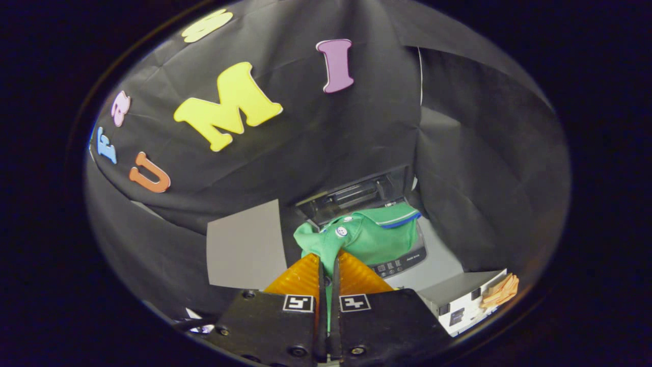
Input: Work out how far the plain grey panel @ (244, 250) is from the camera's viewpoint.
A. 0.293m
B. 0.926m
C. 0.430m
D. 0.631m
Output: C. 0.430m
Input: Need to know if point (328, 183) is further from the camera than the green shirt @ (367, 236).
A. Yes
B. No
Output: A. Yes
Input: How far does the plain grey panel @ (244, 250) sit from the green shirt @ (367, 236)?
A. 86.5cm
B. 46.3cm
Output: B. 46.3cm
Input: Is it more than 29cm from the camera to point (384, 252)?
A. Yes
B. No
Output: B. No
